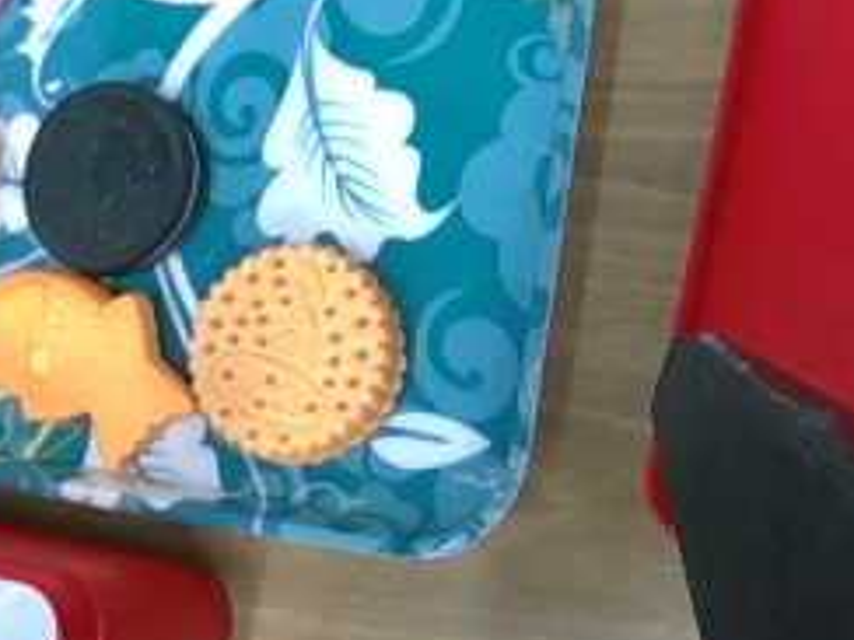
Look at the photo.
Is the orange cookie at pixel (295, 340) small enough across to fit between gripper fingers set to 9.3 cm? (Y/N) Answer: Y
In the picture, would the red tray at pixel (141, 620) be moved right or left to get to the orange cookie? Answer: right
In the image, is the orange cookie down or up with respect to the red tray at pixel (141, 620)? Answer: up
